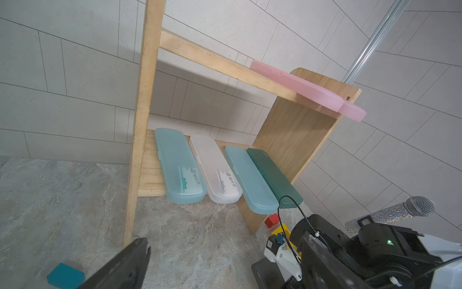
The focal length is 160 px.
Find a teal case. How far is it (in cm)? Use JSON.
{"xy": [183, 181], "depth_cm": 29.1}
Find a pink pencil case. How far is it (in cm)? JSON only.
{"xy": [315, 92], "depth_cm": 24.2}
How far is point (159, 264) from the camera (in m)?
0.376
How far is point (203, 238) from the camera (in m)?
0.464
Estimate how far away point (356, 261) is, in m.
0.258
